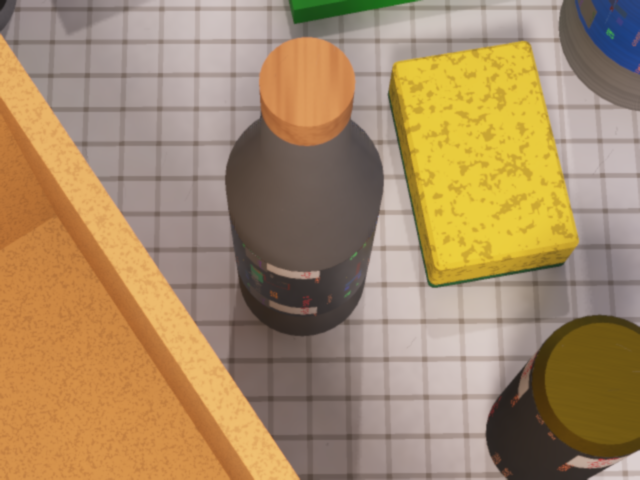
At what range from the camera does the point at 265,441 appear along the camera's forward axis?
40.4 centimetres

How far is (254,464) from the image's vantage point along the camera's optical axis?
402 mm

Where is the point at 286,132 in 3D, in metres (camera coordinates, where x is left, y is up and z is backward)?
(0.011, 0.034, -0.430)

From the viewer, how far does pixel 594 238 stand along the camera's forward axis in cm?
65.4

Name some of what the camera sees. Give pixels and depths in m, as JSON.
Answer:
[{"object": "sponge", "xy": [481, 164], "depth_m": 0.626}]

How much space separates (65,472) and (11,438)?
2.9 cm

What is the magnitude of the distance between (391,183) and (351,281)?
0.101 meters

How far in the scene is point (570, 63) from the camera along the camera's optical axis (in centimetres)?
67.7

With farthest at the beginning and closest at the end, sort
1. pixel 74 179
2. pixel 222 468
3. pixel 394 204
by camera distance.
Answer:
1. pixel 394 204
2. pixel 222 468
3. pixel 74 179

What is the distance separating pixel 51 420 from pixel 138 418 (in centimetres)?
3.9

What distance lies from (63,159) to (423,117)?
0.243 metres

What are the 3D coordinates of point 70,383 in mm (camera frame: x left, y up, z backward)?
(114, -66, -627)

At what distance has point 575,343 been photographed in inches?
19.77

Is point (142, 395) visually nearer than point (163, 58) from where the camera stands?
Yes

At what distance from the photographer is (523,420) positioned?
1.732ft

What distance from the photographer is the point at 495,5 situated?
0.688 metres

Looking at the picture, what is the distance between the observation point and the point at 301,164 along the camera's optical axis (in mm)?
454

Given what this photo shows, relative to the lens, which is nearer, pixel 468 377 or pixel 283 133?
pixel 283 133
